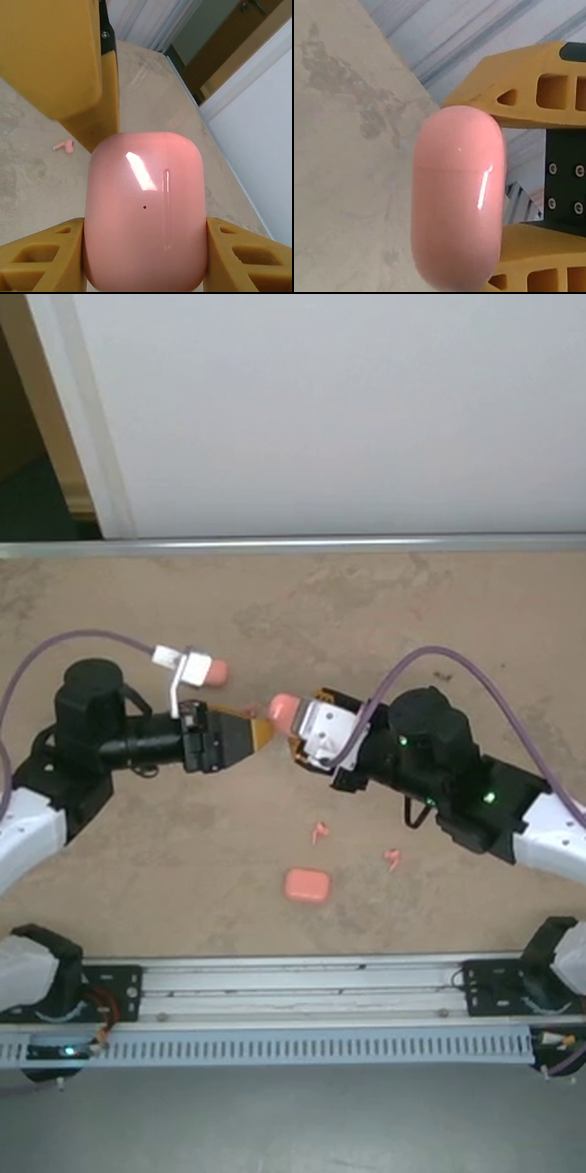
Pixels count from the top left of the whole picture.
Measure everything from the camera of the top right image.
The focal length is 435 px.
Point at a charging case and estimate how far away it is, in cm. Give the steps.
Location: (458, 196)
Endpoints: (412, 198), (503, 201)
Span in the image = sqrt((503 - 412)^2 + (201 - 198)^2) = 91 px
Actual span: about 2.0 cm
Distance = focal length * actual span / span in the image = 435 * 2.0 / 91 = 9.6 cm
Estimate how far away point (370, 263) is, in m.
0.42
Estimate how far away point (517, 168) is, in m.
0.80
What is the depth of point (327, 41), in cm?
56.9
